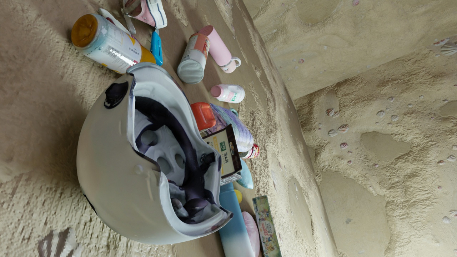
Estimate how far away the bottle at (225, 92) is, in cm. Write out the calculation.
Opposite edges: (210, 92), (245, 94)
True span across the view ≈ 12.0 cm
Span in the image = sqrt((245 - 210)^2 + (94 - 92)^2) = 35 px
Focal length ≈ 330 px
Depth = focal length * true span / span in the image = 330 * 12.0 / 35 = 113.1 cm
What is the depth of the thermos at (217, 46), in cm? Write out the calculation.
Opposite edges: (200, 28), (234, 70)
True span across the view ≈ 19.9 cm
Span in the image = sqrt((234 - 200)^2 + (70 - 28)^2) = 54 px
Depth = focal length * true span / span in the image = 330 * 19.9 / 54 = 121.6 cm
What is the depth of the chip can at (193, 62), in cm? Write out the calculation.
Opposite edges: (203, 34), (186, 83)
True span across the view ≈ 14.9 cm
Span in the image = sqrt((203 - 186)^2 + (83 - 34)^2) = 52 px
Depth = focal length * true span / span in the image = 330 * 14.9 / 52 = 94.6 cm
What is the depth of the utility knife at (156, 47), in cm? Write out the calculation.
Opposite edges: (156, 28), (159, 65)
True span across the view ≈ 8.9 cm
Span in the image = sqrt((159 - 156)^2 + (65 - 28)^2) = 37 px
Depth = focal length * true span / span in the image = 330 * 8.9 / 37 = 79.4 cm
